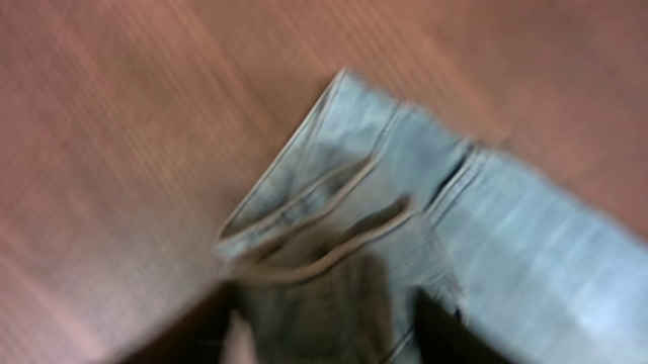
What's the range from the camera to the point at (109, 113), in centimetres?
It's about 19.5 cm away.
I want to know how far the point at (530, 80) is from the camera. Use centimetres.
That's 21.6 cm.
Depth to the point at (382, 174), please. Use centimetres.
Close to 19.9 cm.
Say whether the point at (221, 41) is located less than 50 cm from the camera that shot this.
Yes.
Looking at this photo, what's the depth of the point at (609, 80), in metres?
0.221 m or so.
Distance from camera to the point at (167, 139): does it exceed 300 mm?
No.
